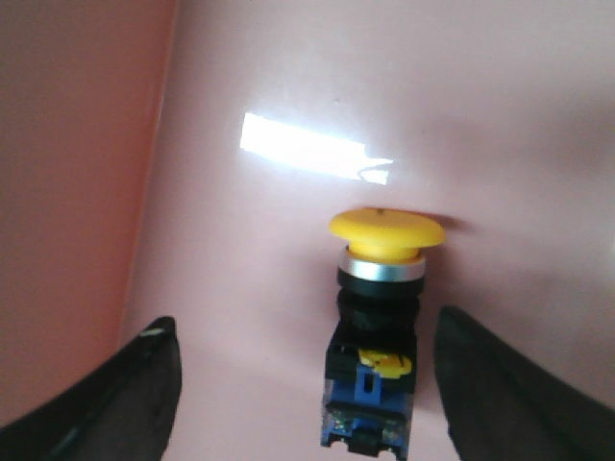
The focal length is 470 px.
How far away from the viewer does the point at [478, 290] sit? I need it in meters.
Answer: About 0.180 m
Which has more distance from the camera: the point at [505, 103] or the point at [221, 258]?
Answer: The point at [221, 258]
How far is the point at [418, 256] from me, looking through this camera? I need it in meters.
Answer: About 0.164 m
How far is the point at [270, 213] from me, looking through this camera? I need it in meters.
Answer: About 0.192 m
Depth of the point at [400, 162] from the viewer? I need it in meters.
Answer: About 0.179 m
